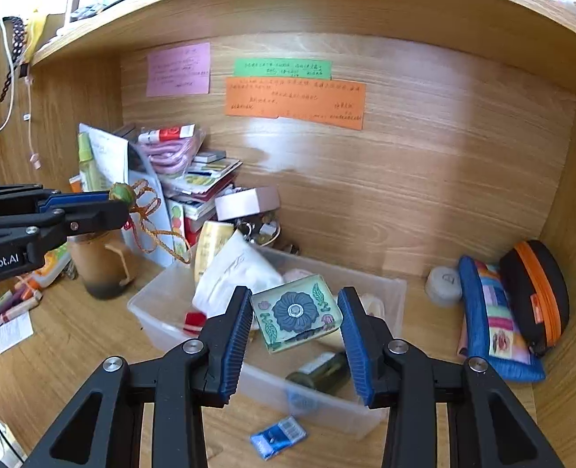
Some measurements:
Is it the surface at (x=317, y=406) or the surface at (x=60, y=288) that's farther from the camera?
A) the surface at (x=317, y=406)
B) the surface at (x=60, y=288)
Answer: B
Depth estimate for the surface at (x=406, y=179), please.
A) 13.6in
B) 9.0in
C) 20.7in
Answer: A
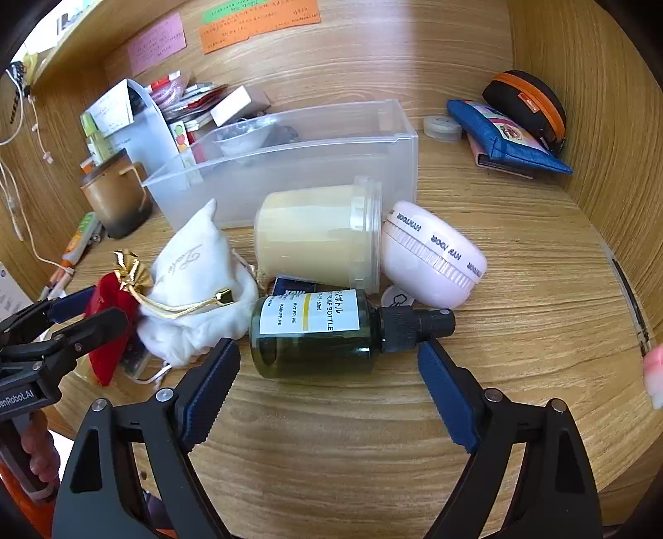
Is it the surface at (x=221, y=370) or the surface at (x=162, y=289) that's farther from the camera?
A) the surface at (x=162, y=289)
B) the surface at (x=221, y=370)
Answer: A
Depth estimate for the surface at (x=140, y=345), please.
A) 3.5in
B) 5.5in
C) 8.7in
Answer: B
